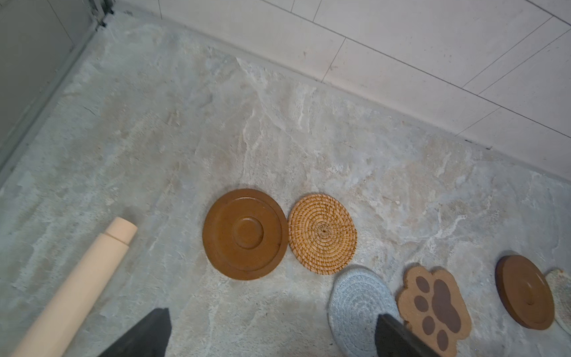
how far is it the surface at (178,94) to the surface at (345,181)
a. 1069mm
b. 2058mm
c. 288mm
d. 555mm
c
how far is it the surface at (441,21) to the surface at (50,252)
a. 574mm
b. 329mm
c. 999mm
a
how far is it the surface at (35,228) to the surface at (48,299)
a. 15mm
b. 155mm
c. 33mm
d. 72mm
d
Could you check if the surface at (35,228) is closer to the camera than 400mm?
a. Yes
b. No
a
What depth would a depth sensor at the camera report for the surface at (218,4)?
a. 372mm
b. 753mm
a
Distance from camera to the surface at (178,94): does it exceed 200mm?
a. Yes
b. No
a
